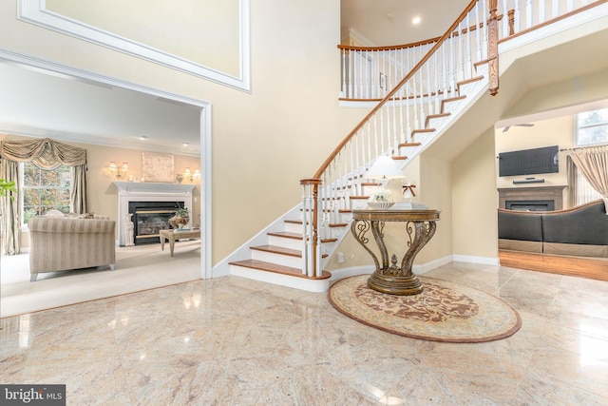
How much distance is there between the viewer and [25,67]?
2.24 m

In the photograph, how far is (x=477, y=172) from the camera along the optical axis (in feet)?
13.3

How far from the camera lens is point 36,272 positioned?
319 centimetres

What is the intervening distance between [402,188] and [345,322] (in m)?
2.07

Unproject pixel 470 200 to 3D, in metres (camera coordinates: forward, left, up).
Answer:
(4.12, -2.68, 0.05)

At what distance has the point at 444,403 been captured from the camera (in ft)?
3.76

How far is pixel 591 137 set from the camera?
6805 millimetres

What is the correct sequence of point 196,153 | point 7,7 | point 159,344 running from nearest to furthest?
1. point 159,344
2. point 7,7
3. point 196,153

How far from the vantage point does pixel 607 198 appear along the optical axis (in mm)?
4125

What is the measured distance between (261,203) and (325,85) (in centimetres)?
244

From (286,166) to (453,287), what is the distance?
273 centimetres

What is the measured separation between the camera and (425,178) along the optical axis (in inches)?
136

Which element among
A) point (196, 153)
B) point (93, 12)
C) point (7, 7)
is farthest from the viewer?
point (196, 153)

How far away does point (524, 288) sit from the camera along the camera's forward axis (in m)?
2.77

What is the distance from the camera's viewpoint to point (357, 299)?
242cm

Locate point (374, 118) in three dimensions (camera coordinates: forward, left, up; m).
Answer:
(3.63, -1.00, 1.20)

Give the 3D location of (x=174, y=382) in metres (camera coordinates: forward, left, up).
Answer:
(1.30, 0.66, -0.91)

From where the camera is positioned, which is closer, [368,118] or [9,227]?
[368,118]

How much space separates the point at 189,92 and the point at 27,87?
9.09ft

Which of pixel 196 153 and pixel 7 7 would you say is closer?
pixel 7 7

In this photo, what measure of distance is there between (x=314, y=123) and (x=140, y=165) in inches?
204

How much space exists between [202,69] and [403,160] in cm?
281

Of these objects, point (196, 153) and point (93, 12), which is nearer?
point (93, 12)
